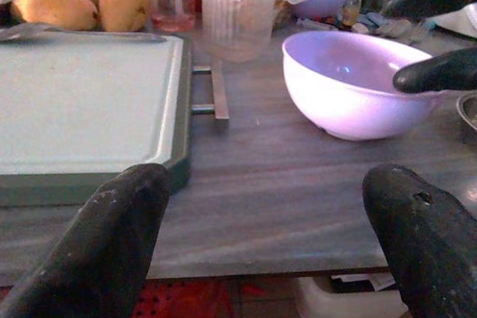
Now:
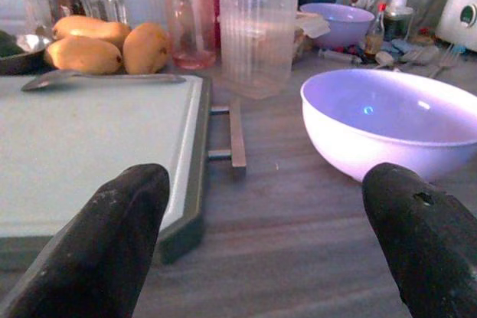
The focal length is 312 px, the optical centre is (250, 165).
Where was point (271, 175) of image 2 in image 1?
[252, 129]
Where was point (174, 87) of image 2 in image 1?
[155, 46]
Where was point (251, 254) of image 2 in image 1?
[234, 194]
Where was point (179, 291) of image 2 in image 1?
[168, 224]
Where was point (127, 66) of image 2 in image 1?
[104, 23]
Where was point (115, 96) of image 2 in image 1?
[94, 52]
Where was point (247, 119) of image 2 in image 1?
[228, 79]
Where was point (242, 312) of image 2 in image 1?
[227, 241]
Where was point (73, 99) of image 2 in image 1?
[50, 53]
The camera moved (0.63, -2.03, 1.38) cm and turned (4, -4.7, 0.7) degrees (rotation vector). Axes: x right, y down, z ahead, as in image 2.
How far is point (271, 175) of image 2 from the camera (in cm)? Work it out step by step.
In image 1: (252, 129)
Lens distortion: small
Without the rotation = (252, 129) rotated by (-4, 4.7, -0.7) degrees = (277, 151)
Parallax in y = 151 - 175 = -24 px
Pixels from centre = 151 - 165 = -14 px
Depth = (focal length · move down - pixels from centre · move ahead) / parallax = (312 · (-2.03) - (-14) · 1.38) / (-24) = (-633.36 - (-19.32)) / (-24) = -614.04 / (-24) = 25.6 cm
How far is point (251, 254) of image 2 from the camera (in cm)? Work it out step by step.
In image 1: (234, 194)
Lens distortion: small
Without the rotation = (234, 194) rotated by (-4, 4.7, -0.7) degrees = (260, 216)
Parallax in y = 216 - 254 = -38 px
Pixels from centre = 216 - 165 = 51 px
Depth = (focal length · move down - pixels from centre · move ahead) / parallax = (312 · (-2.03) - 51 · 1.38) / (-38) = (-633.36 - 70.38) / (-38) = -703.74 / (-38) = 18.5 cm
